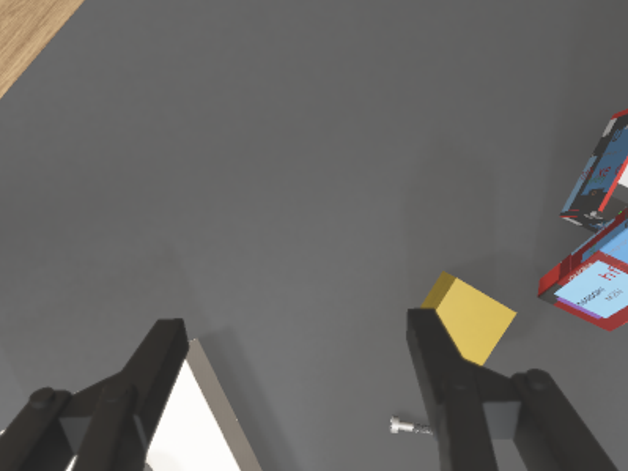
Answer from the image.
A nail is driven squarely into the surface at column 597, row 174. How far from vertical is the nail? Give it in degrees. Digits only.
90

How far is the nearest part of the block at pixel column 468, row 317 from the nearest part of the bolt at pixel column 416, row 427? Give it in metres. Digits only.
0.045

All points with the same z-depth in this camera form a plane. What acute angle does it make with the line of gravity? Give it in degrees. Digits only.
85

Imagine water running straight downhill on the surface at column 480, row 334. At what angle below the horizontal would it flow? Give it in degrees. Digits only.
0

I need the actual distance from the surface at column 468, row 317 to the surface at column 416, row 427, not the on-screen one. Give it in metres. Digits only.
0.076

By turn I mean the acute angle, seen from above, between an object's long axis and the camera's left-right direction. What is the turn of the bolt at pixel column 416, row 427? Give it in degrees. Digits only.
7

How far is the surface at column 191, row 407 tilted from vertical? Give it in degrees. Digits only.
90

